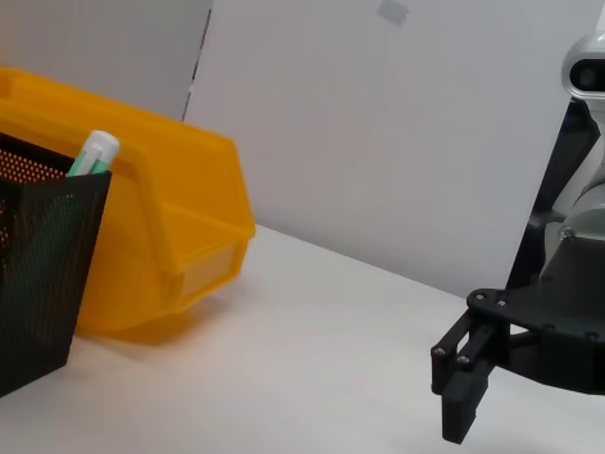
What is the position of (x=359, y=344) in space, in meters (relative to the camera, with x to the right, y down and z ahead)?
(0.043, 0.089, 0.594)

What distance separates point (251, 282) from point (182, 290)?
20.3 cm

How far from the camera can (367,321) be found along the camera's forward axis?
0.655 meters

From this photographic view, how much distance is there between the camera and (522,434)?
1.688ft

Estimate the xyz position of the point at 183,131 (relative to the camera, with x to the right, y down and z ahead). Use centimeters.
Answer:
(-8.6, -7.0, 57.1)

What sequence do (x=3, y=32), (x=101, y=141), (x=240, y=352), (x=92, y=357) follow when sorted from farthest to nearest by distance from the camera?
(x=3, y=32) > (x=240, y=352) > (x=92, y=357) > (x=101, y=141)

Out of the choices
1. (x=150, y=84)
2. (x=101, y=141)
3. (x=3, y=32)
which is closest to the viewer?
(x=101, y=141)

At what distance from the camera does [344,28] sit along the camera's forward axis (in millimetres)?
845

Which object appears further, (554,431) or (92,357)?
(554,431)

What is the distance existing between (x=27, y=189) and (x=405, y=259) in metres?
0.584

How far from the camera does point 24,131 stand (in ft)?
1.490

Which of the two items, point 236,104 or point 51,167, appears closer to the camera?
point 51,167

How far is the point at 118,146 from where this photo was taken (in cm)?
40.8

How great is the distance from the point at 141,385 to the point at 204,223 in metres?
0.164

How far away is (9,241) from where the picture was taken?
0.351 meters

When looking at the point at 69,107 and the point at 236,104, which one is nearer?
the point at 69,107

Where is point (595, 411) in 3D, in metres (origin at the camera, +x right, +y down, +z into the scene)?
(0.224, 0.141, 0.598)

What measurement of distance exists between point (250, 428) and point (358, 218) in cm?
48.3

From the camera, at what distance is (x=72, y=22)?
0.655m

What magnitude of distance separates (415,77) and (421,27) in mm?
53

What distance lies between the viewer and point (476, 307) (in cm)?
37.1

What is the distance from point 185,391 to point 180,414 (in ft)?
0.087

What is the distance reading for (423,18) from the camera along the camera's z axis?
2.712 feet
